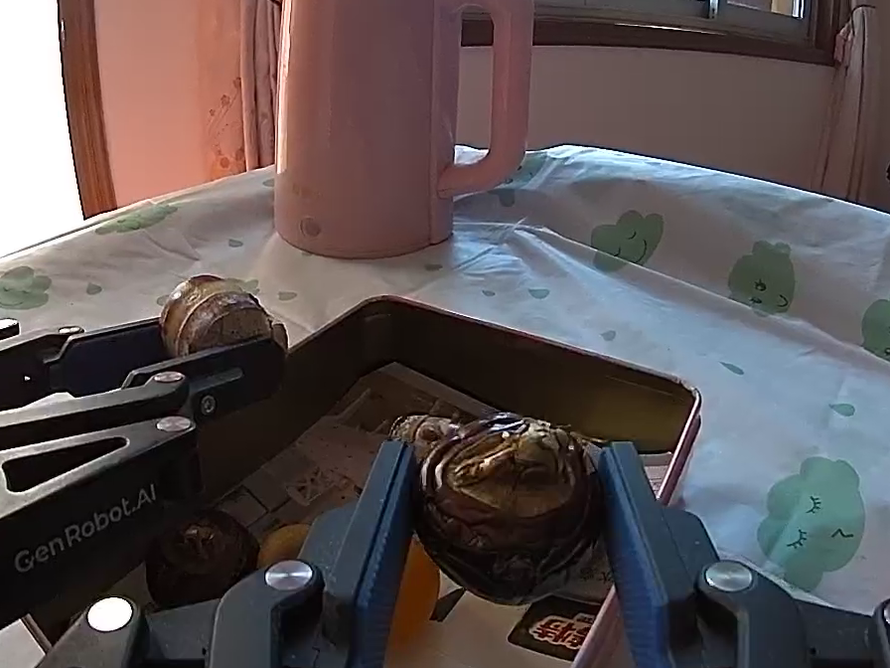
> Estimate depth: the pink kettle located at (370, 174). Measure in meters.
I'd say 0.395 m.
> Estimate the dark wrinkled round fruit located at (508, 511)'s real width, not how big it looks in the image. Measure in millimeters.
Just about 35 mm.
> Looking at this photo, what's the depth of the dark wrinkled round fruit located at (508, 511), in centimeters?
10.2 cm from the camera.
